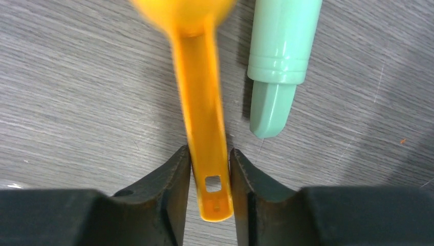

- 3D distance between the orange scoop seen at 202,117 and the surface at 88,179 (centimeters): 9.6
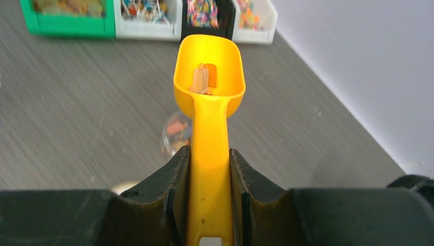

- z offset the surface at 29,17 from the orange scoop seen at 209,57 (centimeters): 9.0
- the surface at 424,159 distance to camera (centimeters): 58.3
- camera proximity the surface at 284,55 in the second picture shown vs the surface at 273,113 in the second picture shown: surface at 273,113 in the second picture shown
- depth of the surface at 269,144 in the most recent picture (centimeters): 45.7
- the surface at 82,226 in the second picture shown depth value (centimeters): 3.1
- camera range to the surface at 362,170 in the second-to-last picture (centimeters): 17.6
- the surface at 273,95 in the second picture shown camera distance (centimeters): 52.0
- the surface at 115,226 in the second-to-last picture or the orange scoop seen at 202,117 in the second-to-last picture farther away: orange scoop seen at 202,117 in the second-to-last picture
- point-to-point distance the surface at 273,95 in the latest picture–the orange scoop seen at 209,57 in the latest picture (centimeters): 32.5
